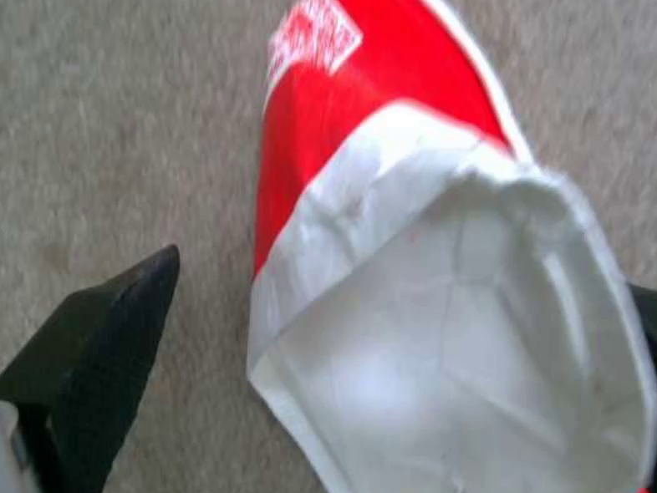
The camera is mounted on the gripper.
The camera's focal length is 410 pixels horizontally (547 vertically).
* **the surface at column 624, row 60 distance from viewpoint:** 0.161 meters
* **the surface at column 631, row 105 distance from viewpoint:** 0.160 meters
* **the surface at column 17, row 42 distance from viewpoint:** 0.142 meters
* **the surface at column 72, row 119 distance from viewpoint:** 0.143 meters
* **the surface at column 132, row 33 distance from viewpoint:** 0.145 meters
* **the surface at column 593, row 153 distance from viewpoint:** 0.159 meters
